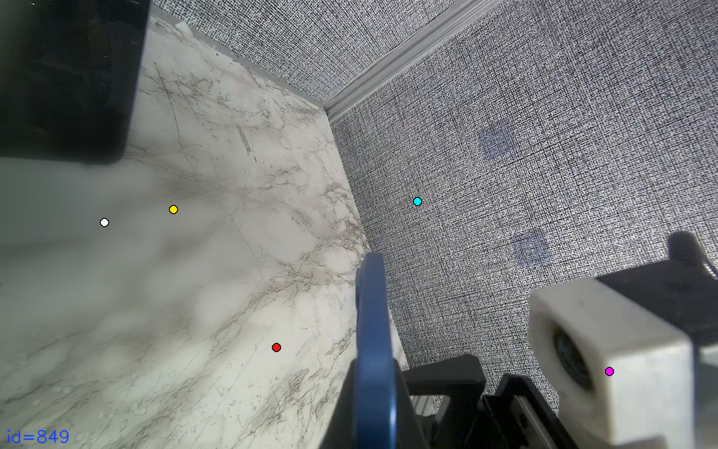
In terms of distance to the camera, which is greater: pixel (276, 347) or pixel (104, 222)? Pixel (276, 347).
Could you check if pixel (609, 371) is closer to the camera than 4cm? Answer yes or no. No.
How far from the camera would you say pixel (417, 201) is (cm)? ~64.5cm.
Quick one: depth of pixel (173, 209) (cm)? ~27.5cm.
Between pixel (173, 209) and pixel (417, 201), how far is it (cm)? ~50.4cm.
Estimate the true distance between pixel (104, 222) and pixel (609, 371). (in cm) ~33.8cm.
